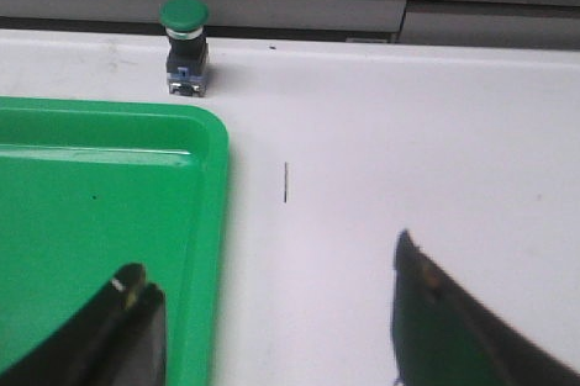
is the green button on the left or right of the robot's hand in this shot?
left
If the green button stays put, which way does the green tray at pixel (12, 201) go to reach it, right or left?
right
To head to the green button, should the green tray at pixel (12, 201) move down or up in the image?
up
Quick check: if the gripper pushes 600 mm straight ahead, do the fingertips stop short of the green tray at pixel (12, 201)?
no
